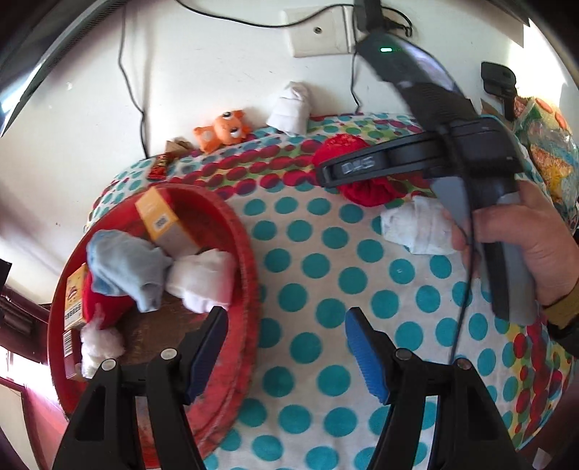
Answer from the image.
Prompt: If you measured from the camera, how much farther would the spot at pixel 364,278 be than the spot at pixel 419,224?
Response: About 25 millimeters

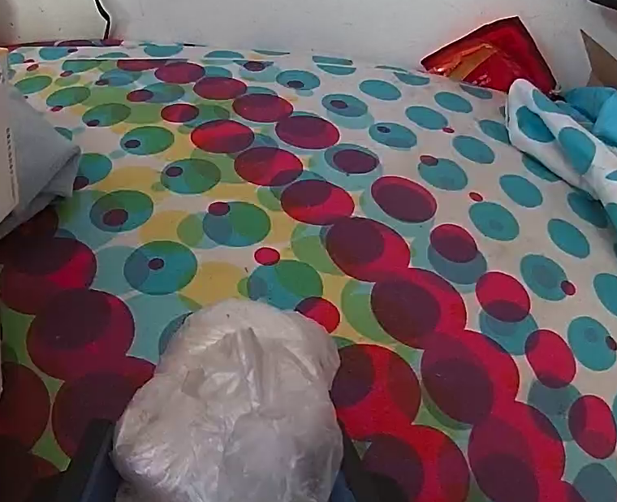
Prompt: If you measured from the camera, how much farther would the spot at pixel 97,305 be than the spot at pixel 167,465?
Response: About 65 millimeters

